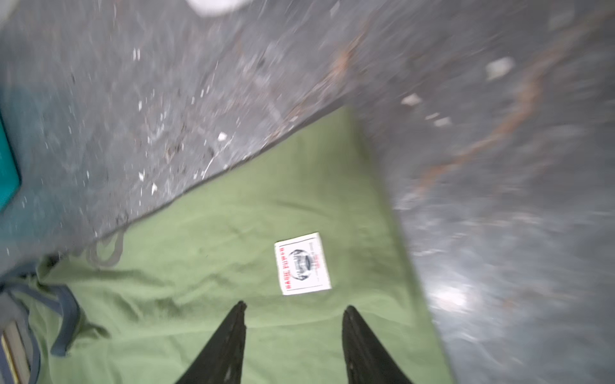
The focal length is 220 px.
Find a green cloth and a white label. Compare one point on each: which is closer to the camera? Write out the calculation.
Green cloth: at (197, 261), depth ≈ 22.4 cm
White label: at (299, 255), depth ≈ 18.0 cm
Depths: 18.0 < 22.4
Answer: white label
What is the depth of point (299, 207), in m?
0.18
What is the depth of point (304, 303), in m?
0.18
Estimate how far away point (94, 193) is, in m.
0.29
